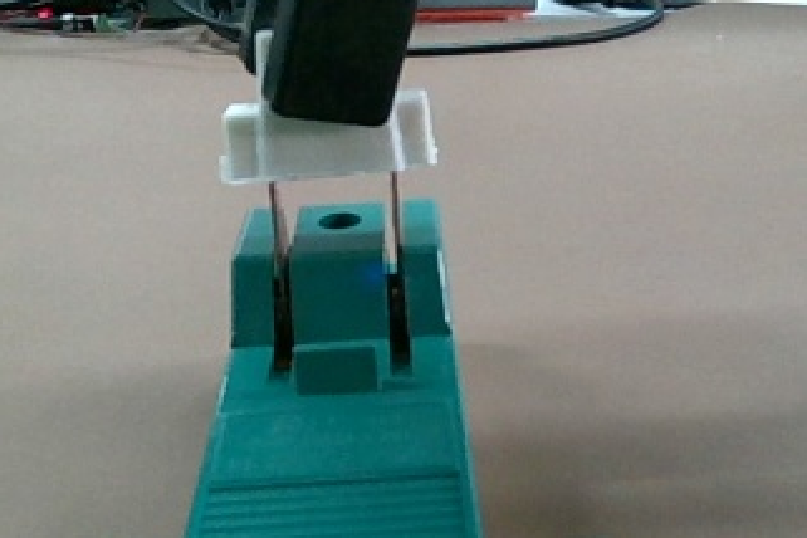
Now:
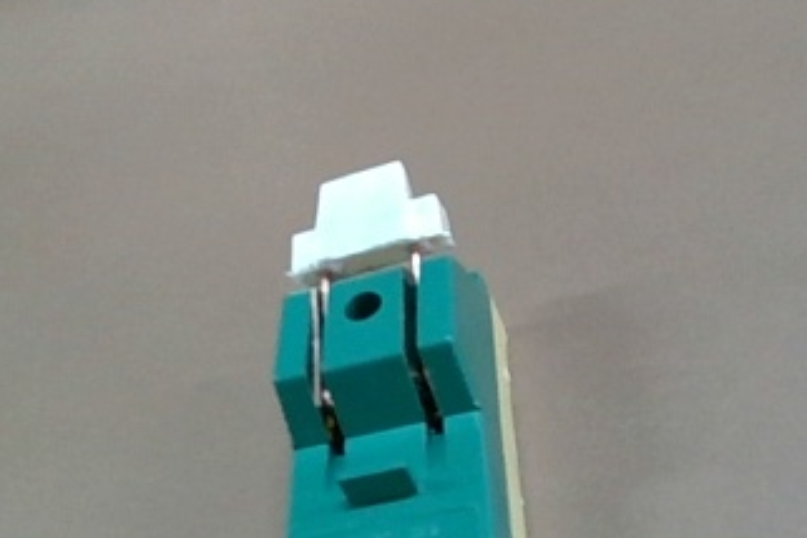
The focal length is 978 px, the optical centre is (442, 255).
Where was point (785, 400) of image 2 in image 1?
[745, 425]
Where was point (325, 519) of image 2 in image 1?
[265, 401]
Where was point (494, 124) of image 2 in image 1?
[441, 203]
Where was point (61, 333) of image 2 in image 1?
out of view
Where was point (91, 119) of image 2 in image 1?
[7, 147]
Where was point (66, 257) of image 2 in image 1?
out of view
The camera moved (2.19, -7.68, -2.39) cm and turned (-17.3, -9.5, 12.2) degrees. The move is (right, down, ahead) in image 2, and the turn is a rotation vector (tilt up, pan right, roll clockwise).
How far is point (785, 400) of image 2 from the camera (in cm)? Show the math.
In image 1: (745, 425)
Lens distortion: small
Without the rotation = (745, 425) rotated by (17.3, 9.5, -12.2) degrees = (935, 39)
Shift in y = 39 − 400 = -361 px
Pixels from centre = 39 − 255 = -216 px
Depth = (focal length × move down − pixels from centre × move ahead) ÷ shift = (978 × (-7.68) − (-216) × (-2.39)) ÷ (-361) = (-7511.04 − 516.24) ÷ (-361) = -8027.28 ÷ (-361) = 22.2 cm
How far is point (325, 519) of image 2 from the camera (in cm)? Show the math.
In image 1: (265, 401)
Lens distortion: small
Without the rotation = (265, 401) rotated by (17.3, 9.5, -12.2) degrees = (432, 122)
Shift in y = 122 − 519 = -397 px
Pixels from centre = 122 − 255 = -133 px
Depth = (focal length × move down − pixels from centre × move ahead) ÷ shift = (978 × (-7.68) − (-133) × (-2.39)) ÷ (-397) = (-7511.04 − 317.87) ÷ (-397) = -7828.91 ÷ (-397) = 19.7 cm
